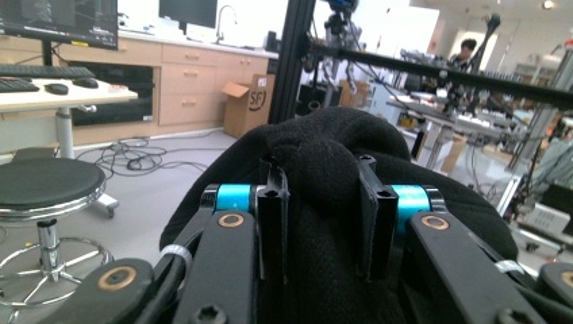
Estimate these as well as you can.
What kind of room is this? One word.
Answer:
Lab
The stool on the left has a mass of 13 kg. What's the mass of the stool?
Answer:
The stool's mass is 13 kg.
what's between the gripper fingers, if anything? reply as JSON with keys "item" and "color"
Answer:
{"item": "fabric", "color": "black"}
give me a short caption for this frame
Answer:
Robot gripper pinching black fabric
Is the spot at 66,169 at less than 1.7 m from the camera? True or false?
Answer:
True.
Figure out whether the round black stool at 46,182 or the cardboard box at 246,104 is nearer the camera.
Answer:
The round black stool.
